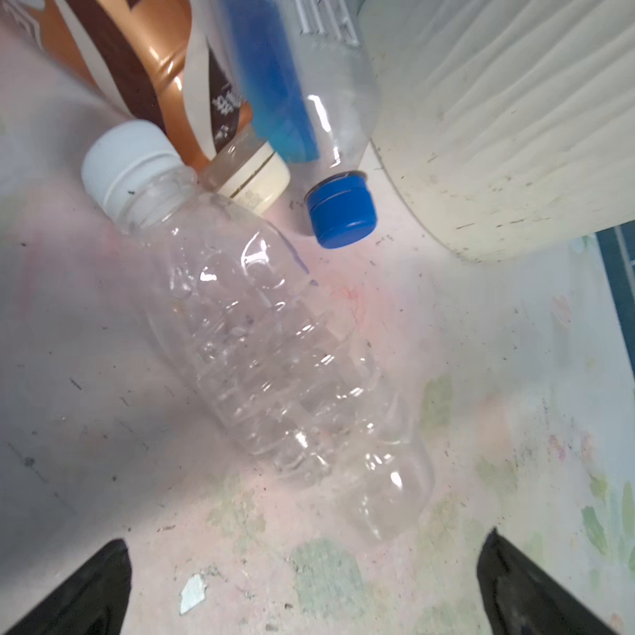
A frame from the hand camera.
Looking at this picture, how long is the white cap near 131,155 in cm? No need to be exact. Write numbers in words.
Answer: Three centimetres.
